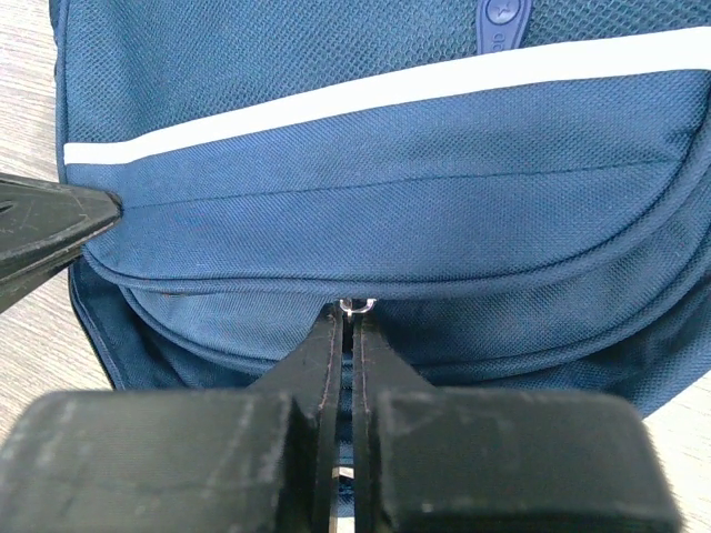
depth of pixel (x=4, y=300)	0.176 meters.
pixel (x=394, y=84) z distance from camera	0.110 meters.
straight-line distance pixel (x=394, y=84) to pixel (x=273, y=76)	0.037 meters.
